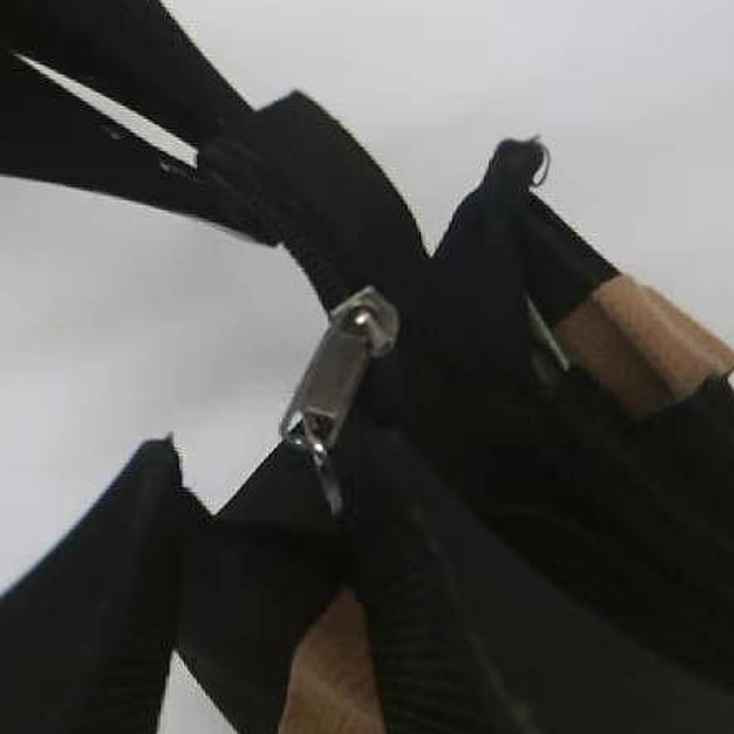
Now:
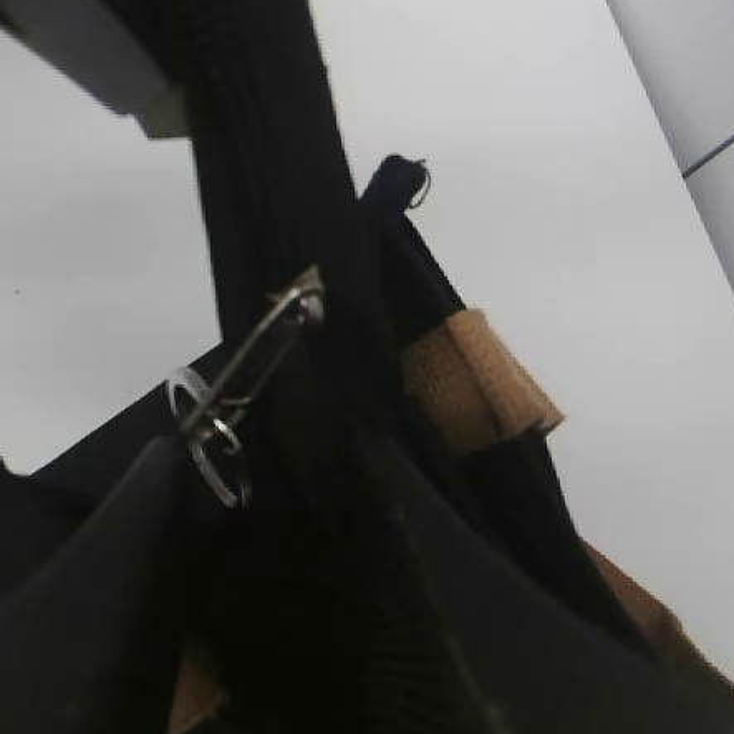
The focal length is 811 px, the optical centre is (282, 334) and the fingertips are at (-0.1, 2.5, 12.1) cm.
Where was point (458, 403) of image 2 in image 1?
[625, 370]
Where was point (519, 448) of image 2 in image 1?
[694, 406]
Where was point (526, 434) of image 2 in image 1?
[700, 392]
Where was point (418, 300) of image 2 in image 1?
[562, 275]
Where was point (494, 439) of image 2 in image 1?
[668, 403]
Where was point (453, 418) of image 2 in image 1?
[624, 384]
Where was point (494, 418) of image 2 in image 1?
[662, 382]
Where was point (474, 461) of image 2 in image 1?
[653, 423]
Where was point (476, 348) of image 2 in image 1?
[627, 317]
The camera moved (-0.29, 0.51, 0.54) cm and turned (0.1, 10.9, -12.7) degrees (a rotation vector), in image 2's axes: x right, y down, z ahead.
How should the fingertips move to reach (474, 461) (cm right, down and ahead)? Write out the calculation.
Match in image 1: (653, 423)
Lens distortion: small
Corrected for the turn = (653, 423) rotated by (-0.1, -10.9, 12.7) degrees = (454, 477)
Disparity in x = 454 - 474 = -20 px
Pixels from centre = 454 - 282 = 172 px
Depth = (focal length * move right - pixels from centre * move ahead) / disparity = (811 * (-0.29) - 172 * 0.54) / (-20) = (-235.19 - 92.88) / (-20) = -328.07 / (-20) = 16.4 cm
Right of the camera = (x - centre x) * depth / focal length = (474 - 282) * 16.4 / 811 = 3.9 cm
Down from the camera = (y - centre y) * depth / focal length = (461 - 334) * 16.4 / 811 = 2.6 cm
From the fingertips = (right, down, depth) - fingertips = (3.9, 2.6, 16.4) - (-0.1, 2.5, 12.1) = (4.0, 0.1, 4.3) cm
Between the fingers? no
